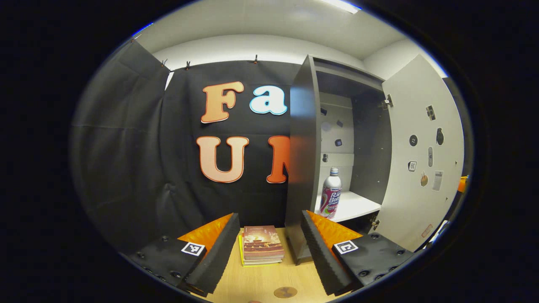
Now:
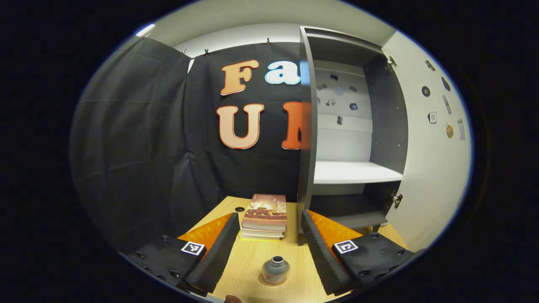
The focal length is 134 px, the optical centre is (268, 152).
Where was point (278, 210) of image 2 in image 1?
[273, 241]
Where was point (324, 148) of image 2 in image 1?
hidden
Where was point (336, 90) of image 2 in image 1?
[323, 126]
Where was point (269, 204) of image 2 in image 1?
[262, 236]
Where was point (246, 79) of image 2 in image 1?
[230, 105]
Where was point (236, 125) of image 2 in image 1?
[218, 158]
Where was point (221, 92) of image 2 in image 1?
[202, 119]
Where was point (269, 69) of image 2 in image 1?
[255, 94]
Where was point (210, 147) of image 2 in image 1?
[190, 178]
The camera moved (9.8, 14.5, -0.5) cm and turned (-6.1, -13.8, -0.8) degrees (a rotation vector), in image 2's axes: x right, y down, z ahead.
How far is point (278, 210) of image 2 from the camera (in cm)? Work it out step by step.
In image 1: (273, 241)
Lens distortion: too large to triangulate
Depth by eye ≈ 51.6 cm
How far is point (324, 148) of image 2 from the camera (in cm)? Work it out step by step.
In image 1: hidden, so can't triangulate
Depth by eye ≈ 58.7 cm
